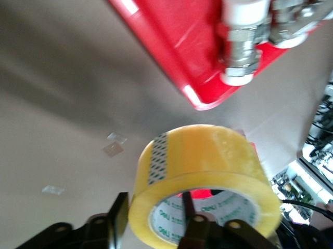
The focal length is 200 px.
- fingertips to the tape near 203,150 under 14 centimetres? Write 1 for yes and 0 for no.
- 1
